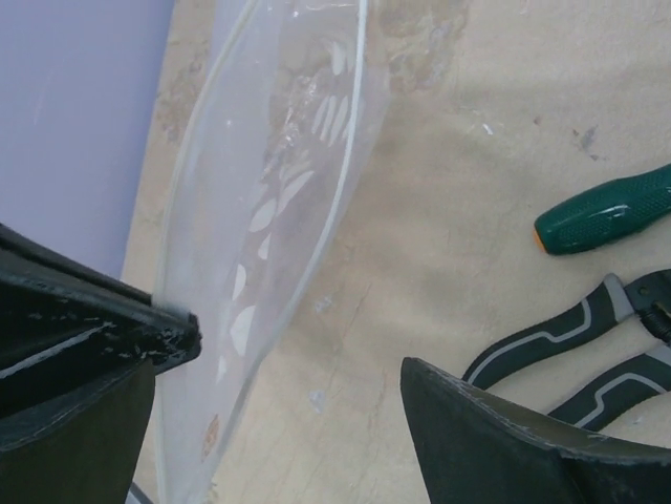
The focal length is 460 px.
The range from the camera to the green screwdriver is 20.0 cm.
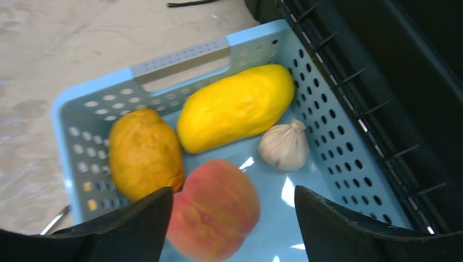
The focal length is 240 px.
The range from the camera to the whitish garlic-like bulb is 20.9 cm.
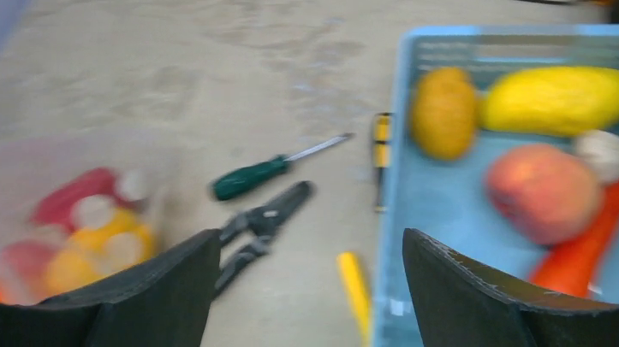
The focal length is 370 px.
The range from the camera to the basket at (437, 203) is 34.9 cm.
